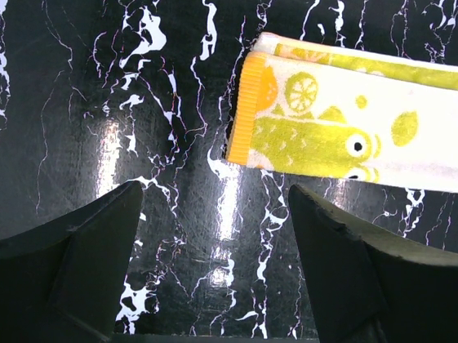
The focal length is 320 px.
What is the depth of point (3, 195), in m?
0.282
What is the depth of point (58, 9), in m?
0.273
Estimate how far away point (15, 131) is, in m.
0.278
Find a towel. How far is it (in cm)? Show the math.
Position in the image: (311, 118)
Edge pixels: (351, 178), (370, 74)
Size in the image = √((370 - 351)² + (178 - 74)²) = 106 px
Physical size ≈ 10.4 cm
Distance = focal length · physical size / size in the image = 320 · 10.4 / 106 = 31.4 cm
